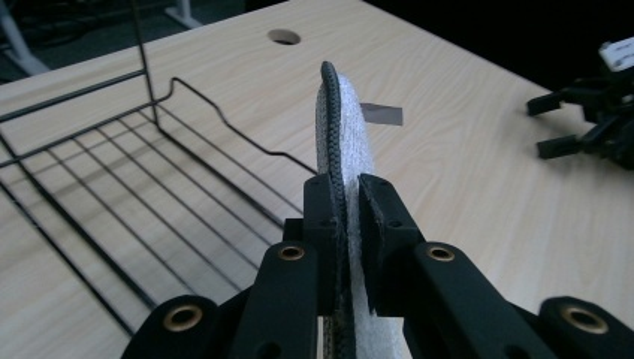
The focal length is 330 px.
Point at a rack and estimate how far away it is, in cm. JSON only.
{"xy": [186, 213], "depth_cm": 25.6}
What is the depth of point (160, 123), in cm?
31.4
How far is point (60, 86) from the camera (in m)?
0.324
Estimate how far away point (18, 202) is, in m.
0.227
